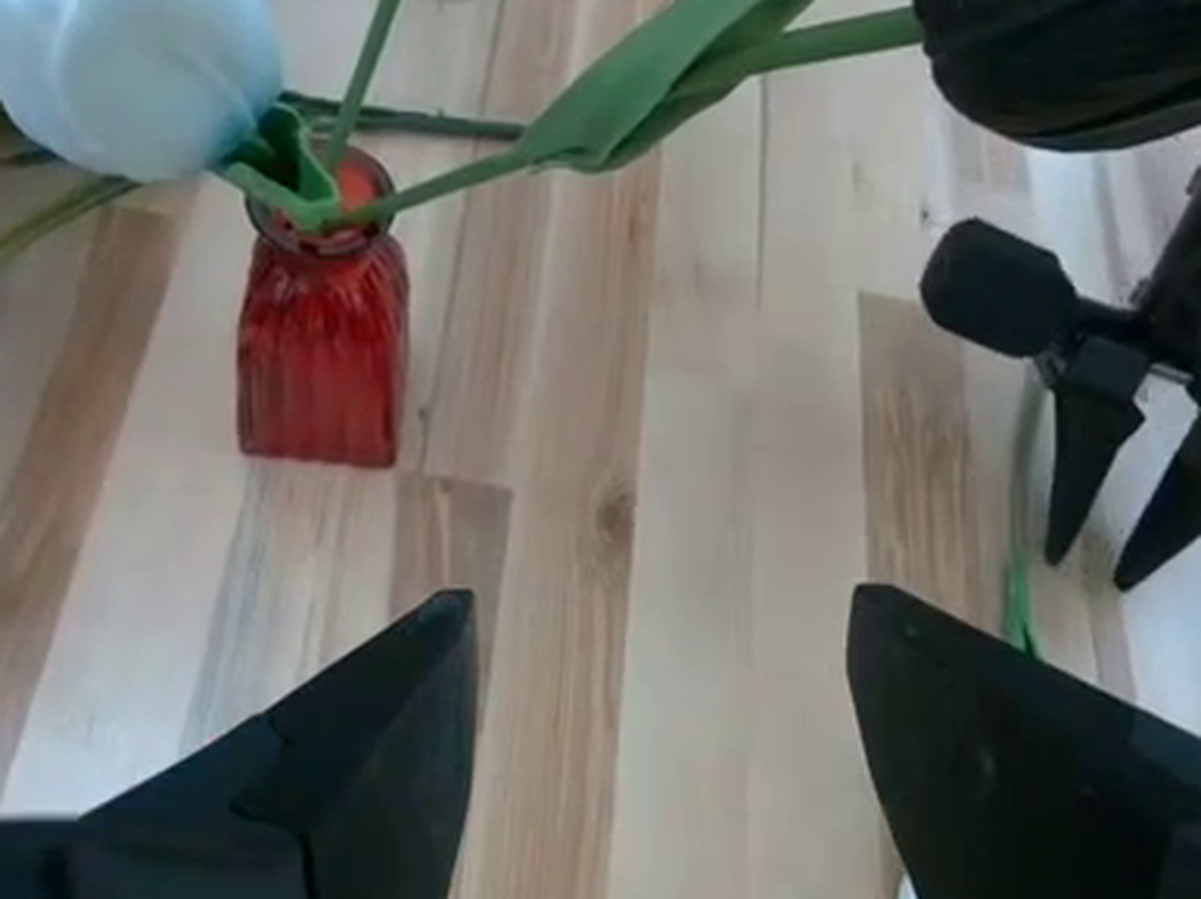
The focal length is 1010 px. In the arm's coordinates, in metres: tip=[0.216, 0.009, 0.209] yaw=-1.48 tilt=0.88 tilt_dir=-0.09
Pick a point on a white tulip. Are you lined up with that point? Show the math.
White tulip: at (113, 13)
Where the gripper would land if it went straight down: (464, 875)
Offset right in the picture ≈ -0.066 m
Offset up in the picture ≈ 0.058 m
Picture right, in the arm's axes = (cos(yaw), sin(yaw)) = (cos(-1.48), sin(-1.48)) = (0.091, -0.996)
Picture up, in the arm's axes = (-sin(yaw), cos(yaw)) = (0.996, 0.091)
Move = offset right · picture right + offset up · picture up = -0.066 · (0.091, -0.996) + 0.058 · (0.996, 0.091) = (0.052, 0.071) m
Target = tip + move = (0.216, 0.009) + (0.052, 0.071) = (0.268, 0.080) m
Length of the move = √(0.052² + 0.071²) = 0.088 m
Lined up (within 0.02 m)? 0.088 ≥ 0.02, so no
